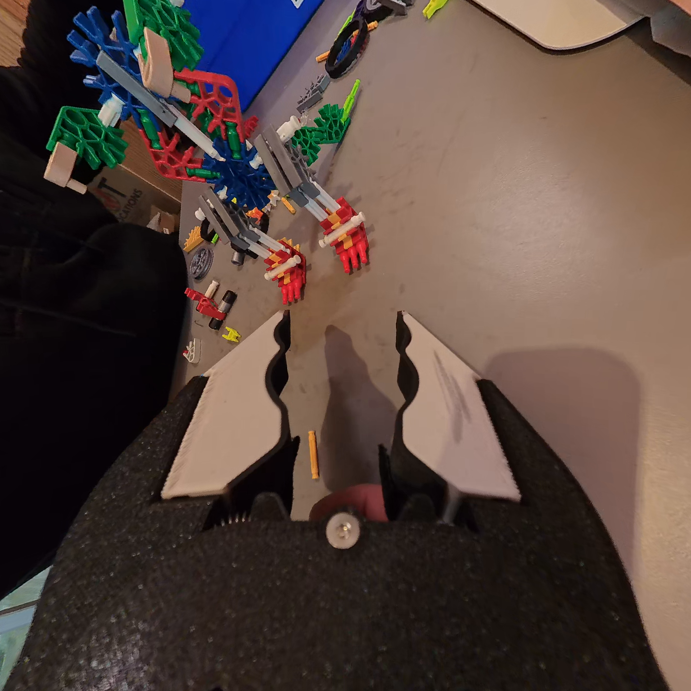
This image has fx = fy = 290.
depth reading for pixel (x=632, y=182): 0.110 m
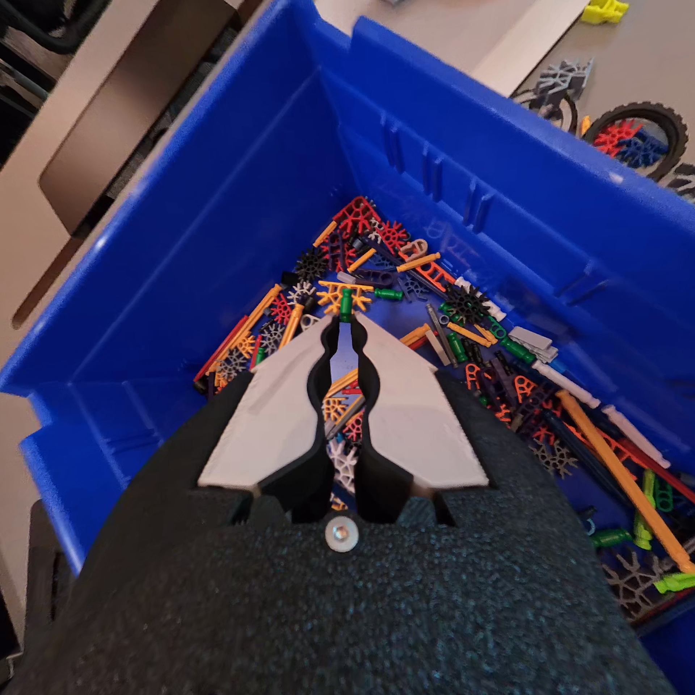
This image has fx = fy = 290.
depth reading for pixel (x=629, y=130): 0.151 m
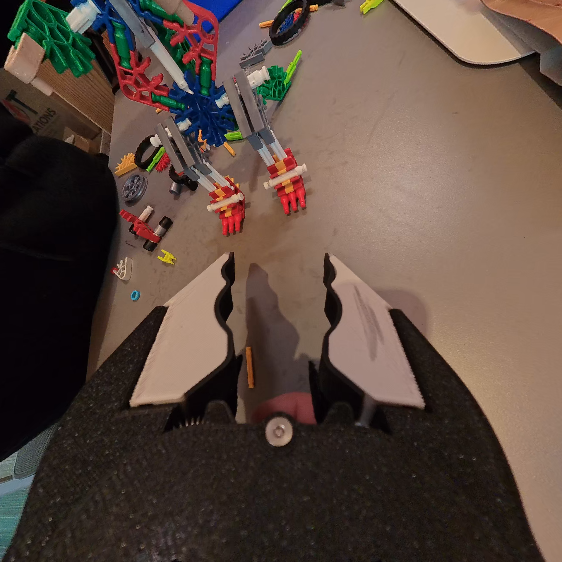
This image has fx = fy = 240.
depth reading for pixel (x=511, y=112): 0.132 m
